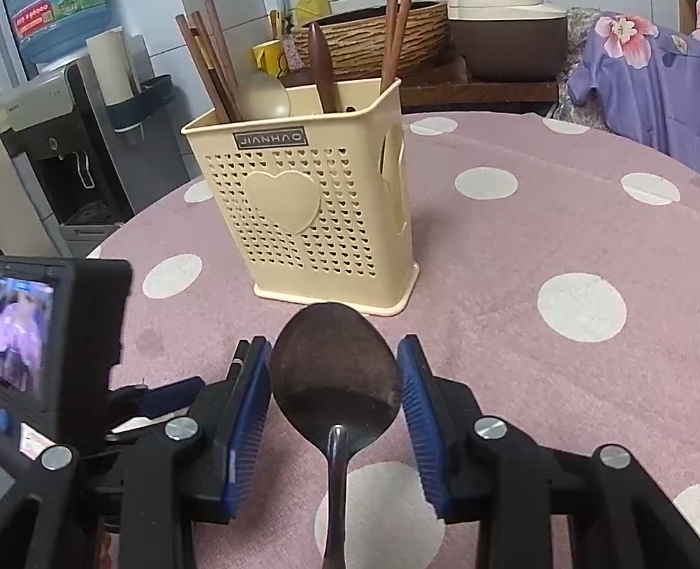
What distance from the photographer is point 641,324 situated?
25.0cm

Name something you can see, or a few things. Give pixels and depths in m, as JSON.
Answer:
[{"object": "dark metal spoon", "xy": [335, 374], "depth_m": 0.128}]

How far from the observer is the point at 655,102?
0.57 metres

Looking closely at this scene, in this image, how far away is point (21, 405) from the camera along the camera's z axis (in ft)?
0.38

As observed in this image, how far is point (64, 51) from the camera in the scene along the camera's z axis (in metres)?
0.74

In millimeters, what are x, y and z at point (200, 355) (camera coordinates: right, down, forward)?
(-117, 58, 322)

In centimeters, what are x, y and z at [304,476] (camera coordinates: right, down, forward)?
(-2.5, 11.1, 22.9)

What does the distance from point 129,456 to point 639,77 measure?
849 millimetres

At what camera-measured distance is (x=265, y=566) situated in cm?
18.8

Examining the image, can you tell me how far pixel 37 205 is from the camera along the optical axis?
0.96 meters

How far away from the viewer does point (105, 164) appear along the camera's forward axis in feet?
2.82

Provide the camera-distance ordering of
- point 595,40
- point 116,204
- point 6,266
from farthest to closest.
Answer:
point 116,204, point 595,40, point 6,266

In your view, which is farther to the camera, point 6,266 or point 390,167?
point 390,167

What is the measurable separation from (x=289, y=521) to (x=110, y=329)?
0.14m

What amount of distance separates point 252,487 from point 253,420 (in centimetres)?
15.9

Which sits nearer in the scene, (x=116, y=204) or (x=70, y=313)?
(x=70, y=313)

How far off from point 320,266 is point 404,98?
0.60 metres

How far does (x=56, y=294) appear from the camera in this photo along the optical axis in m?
0.12
